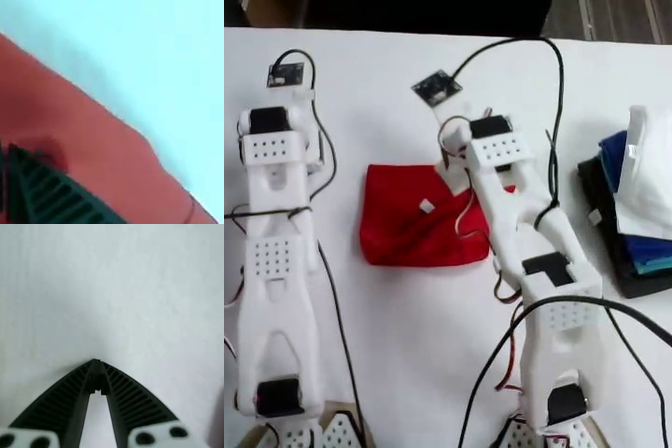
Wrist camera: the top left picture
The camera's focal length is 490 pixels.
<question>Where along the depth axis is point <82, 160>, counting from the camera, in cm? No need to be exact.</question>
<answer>15cm</answer>
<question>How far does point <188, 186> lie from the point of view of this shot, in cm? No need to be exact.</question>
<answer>17cm</answer>
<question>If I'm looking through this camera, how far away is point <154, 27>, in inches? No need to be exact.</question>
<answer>6in</answer>
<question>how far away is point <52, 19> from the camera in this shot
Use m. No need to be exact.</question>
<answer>0.14m</answer>
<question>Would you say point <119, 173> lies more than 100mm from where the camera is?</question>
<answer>yes</answer>
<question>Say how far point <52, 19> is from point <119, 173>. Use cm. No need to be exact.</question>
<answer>5cm</answer>
